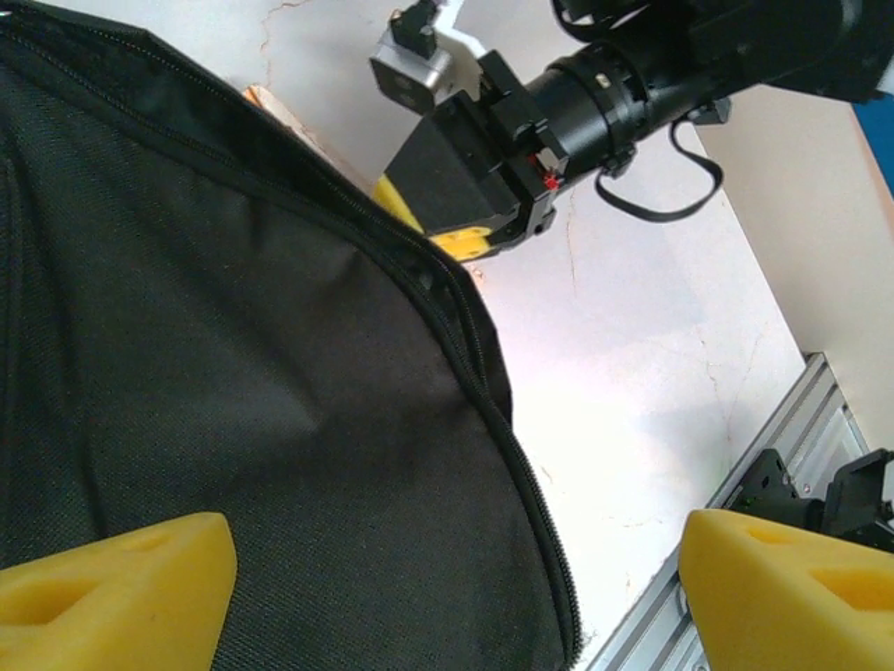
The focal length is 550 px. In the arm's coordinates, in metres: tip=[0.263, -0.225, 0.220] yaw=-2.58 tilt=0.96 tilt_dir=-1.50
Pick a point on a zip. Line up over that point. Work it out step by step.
Zip: pixel (411, 238)
Going straight down, the gripper lands at: (217, 529)
Offset right in the image ≈ 0.048 m
Offset up in the image ≈ 0.123 m
Image right, in the arm's axes = (cos(yaw), sin(yaw)) = (cos(-2.58), sin(-2.58)) = (-0.846, -0.533)
Image up, in the arm's axes = (-sin(yaw), cos(yaw)) = (0.533, -0.846)
Move = offset right · image right + offset up · image up = 0.048 · (-0.846, -0.533) + 0.123 · (0.533, -0.846) = (0.025, -0.130) m
Target = tip + move = (0.263, -0.225) + (0.025, -0.130) = (0.288, -0.355) m
Distance to move = √(0.025² + (-0.130)²) = 0.132 m
Already lined up (within 0.02 m)? 0.132 ≥ 0.02, so no
